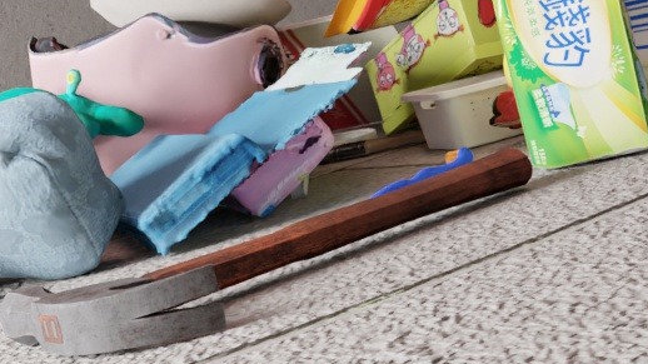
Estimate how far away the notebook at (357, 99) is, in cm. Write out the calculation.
Edge pixels: (278, 29), (397, 29)
Actual span ≈ 12.6 cm
Span in pixels = 397 - 278 = 119 px
Focal length ≈ 1150 px
Depth = focal length × actual span / span in pixels = 1150 × 12.6 / 119 = 121.8 cm
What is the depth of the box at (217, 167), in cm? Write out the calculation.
Edge pixels: (151, 245), (355, 80)
Actual span ≈ 18.9 cm
Span in pixels = √((355 - 151)² + (245 - 80)²) = 262 px
Depth = focal length × actual span / span in pixels = 1150 × 18.9 / 262 = 83.0 cm
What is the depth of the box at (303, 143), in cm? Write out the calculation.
Edge pixels: (327, 46), (262, 216)
Actual span ≈ 14.1 cm
Span in pixels = √((327 - 262)² + (216 - 46)²) = 182 px
Depth = focal length × actual span / span in pixels = 1150 × 14.1 / 182 = 89.1 cm
